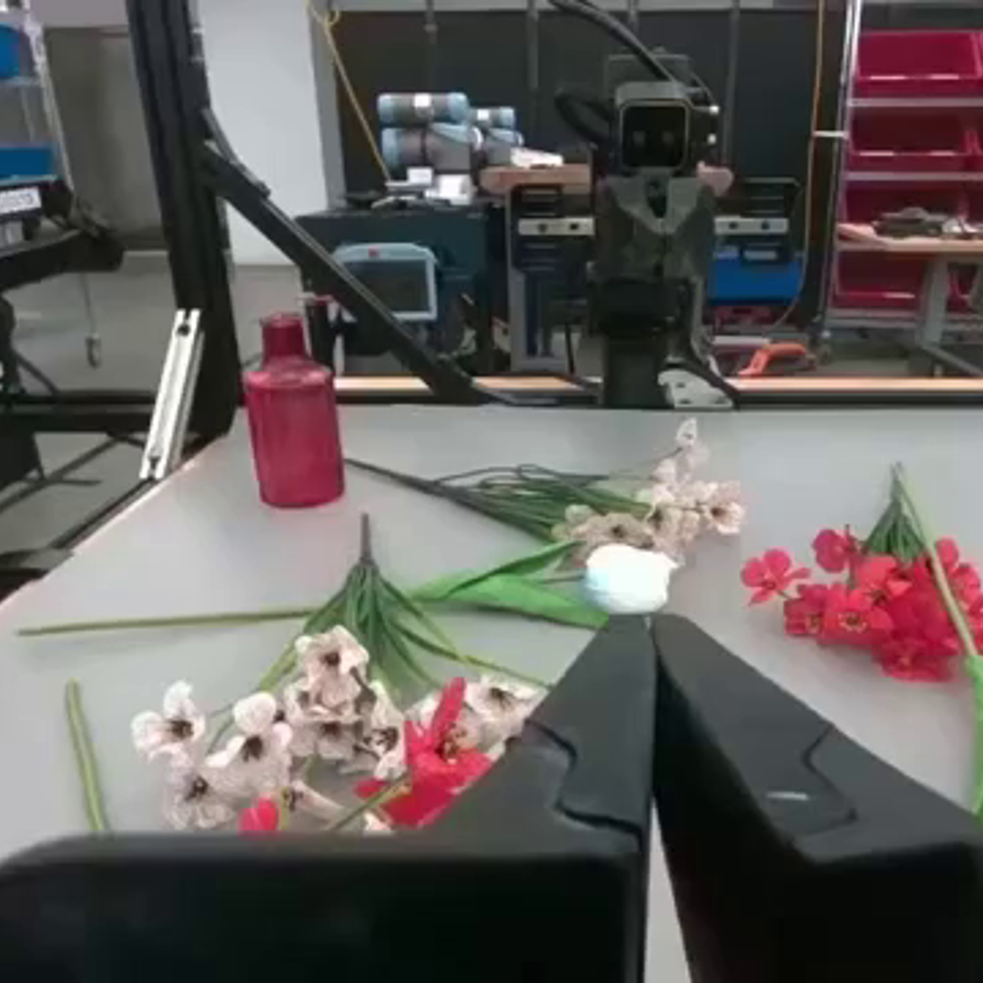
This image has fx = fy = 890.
Question: How far left or right, up or down, and forward or back must the fingertips move to reach the green stem near (77,711) (mm)? Use a full sentence.
Answer: Along the gripper's own axes, the green stem near (77,711) is offset from the fingertips by 228 mm left, 168 mm down and 232 mm forward.

